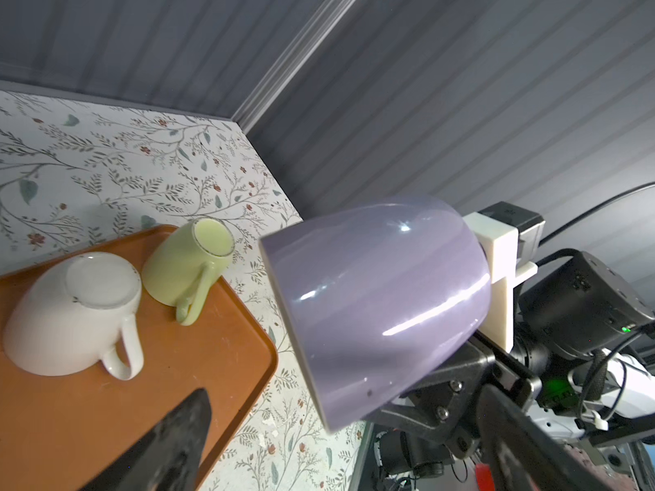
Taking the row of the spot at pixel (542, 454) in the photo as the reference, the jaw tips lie above it.
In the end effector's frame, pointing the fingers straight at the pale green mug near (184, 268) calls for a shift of 18.9 centimeters left and 8.3 centimeters down.
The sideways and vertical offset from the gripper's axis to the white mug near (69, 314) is 21.0 centimeters left and 5.2 centimeters down.
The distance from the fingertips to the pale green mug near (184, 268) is 30.0 centimeters.
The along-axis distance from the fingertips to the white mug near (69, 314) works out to 10.3 centimeters.
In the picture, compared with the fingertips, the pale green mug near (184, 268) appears higher.
